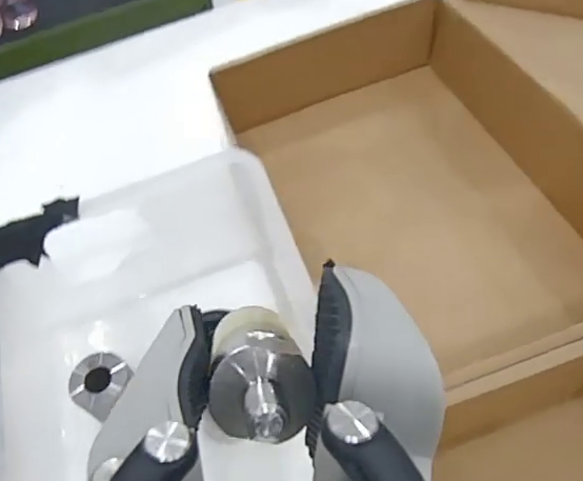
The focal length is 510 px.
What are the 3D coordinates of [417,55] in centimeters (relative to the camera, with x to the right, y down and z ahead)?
(11.1, -16.8, 48.8)

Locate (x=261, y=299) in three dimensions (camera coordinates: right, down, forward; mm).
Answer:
(-26, 44, 369)

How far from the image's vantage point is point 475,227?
38.0cm

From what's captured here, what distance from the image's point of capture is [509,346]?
0.320 metres

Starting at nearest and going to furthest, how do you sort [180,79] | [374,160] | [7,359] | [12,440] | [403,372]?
[403,372], [12,440], [7,359], [374,160], [180,79]

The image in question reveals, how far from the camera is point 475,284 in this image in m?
0.350

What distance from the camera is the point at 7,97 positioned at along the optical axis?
22.77 inches

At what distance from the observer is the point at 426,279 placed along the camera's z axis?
0.358 meters

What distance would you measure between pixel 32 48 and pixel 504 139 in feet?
2.797

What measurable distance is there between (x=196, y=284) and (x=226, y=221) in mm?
60

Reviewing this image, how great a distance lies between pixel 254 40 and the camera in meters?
0.574

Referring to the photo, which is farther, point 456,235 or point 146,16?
point 146,16

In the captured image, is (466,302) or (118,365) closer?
(118,365)

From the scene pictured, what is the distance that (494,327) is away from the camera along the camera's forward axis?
329 millimetres

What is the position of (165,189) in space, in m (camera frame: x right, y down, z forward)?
(-0.082, -0.031, 0.321)

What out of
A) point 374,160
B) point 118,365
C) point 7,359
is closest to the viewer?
point 118,365

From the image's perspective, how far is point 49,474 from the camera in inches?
12.08

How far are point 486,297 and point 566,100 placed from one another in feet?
0.472

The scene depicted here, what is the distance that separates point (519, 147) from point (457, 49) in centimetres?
10.6

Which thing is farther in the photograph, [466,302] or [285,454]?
[466,302]

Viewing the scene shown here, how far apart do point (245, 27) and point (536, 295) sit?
429 mm

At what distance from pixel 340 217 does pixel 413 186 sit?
6.4 centimetres

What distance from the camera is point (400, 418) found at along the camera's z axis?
0.317 ft
